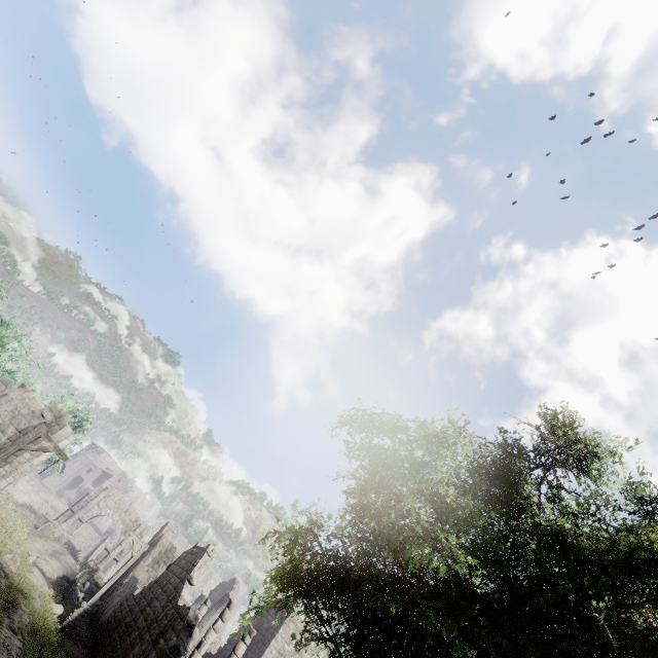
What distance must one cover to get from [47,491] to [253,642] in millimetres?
55824

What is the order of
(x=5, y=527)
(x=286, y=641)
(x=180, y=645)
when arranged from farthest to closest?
(x=286, y=641) > (x=5, y=527) > (x=180, y=645)

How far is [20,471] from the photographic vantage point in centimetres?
2361

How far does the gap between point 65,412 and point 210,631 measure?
82.0 ft

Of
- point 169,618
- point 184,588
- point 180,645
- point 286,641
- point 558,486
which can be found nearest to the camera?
point 558,486

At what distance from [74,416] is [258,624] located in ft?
83.4

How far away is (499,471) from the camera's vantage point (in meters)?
9.34

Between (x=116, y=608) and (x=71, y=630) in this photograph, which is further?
(x=116, y=608)

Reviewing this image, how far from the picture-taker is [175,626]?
1441 cm

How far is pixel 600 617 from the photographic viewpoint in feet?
15.9

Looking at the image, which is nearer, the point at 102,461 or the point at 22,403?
the point at 22,403

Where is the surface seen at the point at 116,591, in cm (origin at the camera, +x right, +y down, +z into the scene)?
(-1607, 1989, 2491)

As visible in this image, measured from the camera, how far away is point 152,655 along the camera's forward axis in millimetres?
13664

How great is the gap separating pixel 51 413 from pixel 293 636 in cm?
1899

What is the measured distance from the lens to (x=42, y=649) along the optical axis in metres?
13.6

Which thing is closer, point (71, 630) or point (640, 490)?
point (640, 490)

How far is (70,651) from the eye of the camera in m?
15.5

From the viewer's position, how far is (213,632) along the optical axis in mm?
17438

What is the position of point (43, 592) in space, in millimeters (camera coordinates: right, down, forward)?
(-15704, 14516, 18109)

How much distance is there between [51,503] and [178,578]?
56.7 meters

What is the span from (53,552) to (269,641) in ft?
62.0

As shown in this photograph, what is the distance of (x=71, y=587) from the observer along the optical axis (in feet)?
68.4

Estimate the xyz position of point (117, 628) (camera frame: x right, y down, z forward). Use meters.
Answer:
(-11.91, 16.90, 18.55)
